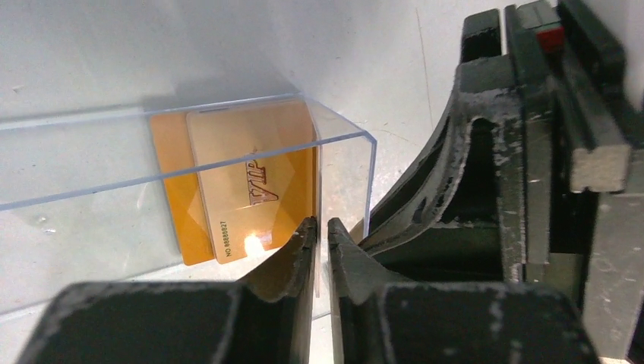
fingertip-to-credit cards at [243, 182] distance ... 0.047m
